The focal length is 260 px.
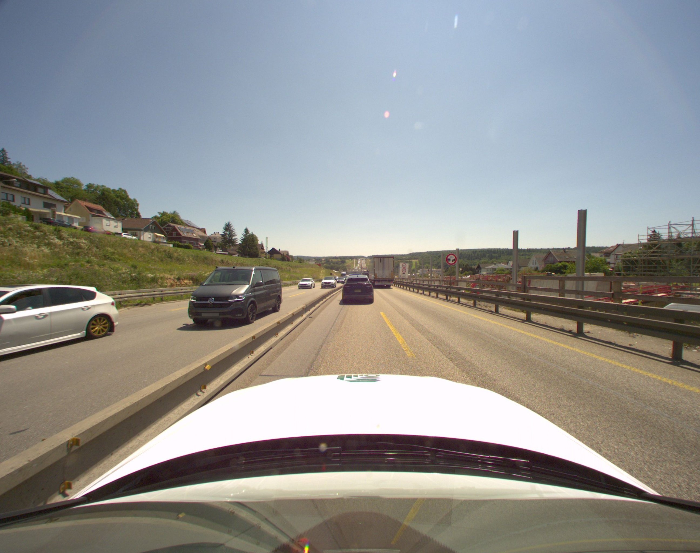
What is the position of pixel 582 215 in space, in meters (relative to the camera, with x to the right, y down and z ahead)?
(10.29, -2.65, 11.85)

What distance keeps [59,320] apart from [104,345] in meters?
1.06

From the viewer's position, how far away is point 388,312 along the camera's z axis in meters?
10.9

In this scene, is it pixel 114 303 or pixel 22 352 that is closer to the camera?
pixel 22 352

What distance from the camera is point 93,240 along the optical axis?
3642 centimetres

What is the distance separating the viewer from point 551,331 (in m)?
7.05

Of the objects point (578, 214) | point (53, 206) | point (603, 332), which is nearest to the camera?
point (603, 332)

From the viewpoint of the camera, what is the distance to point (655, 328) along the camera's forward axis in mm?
4824

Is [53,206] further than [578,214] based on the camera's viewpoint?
Yes

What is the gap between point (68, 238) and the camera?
31.7 metres

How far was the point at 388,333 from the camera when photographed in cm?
689

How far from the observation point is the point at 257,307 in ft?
31.1

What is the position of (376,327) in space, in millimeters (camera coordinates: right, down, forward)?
(642, 1540, 7715)

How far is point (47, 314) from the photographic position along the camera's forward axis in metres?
5.69

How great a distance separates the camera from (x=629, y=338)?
6.08m

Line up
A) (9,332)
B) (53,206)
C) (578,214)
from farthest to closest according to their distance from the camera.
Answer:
(53,206) > (578,214) > (9,332)

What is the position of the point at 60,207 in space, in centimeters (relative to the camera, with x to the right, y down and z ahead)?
(-6228, -1414, 5542)

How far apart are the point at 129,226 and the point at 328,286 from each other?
244 feet

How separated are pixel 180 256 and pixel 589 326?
6673 cm

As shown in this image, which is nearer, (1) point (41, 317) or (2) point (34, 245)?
(1) point (41, 317)

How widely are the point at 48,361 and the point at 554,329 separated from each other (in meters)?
11.5

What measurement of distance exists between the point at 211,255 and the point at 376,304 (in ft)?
260

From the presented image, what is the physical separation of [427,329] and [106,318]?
8.72 meters
